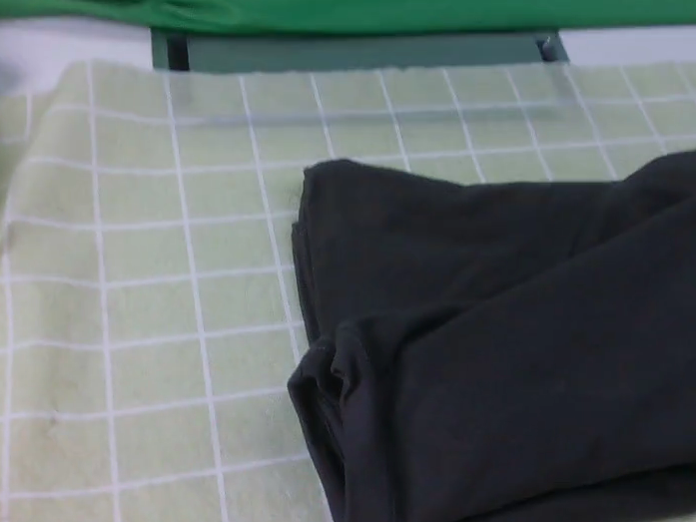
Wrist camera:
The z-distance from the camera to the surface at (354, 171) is 55 cm.
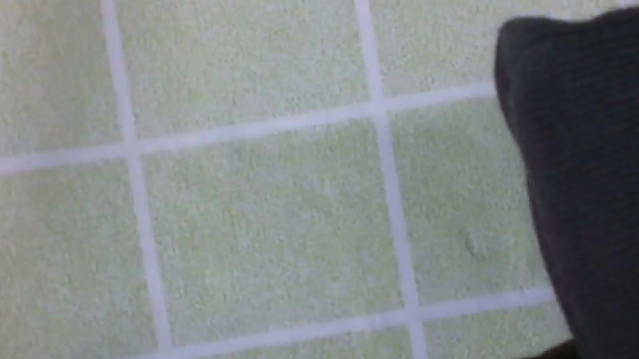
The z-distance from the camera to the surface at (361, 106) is 16 cm.
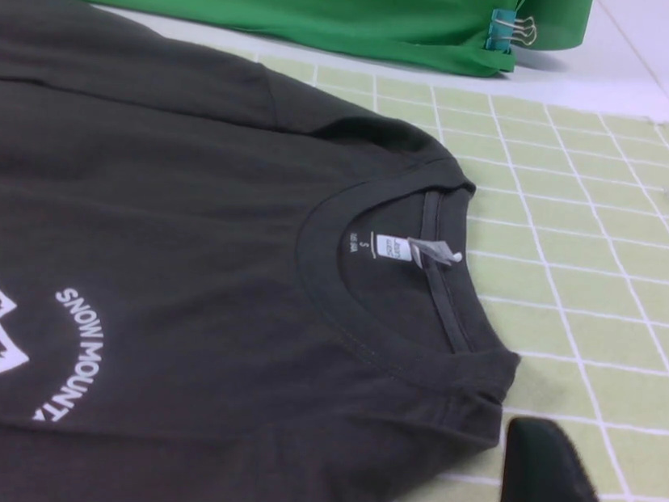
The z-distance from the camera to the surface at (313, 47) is 64 cm.
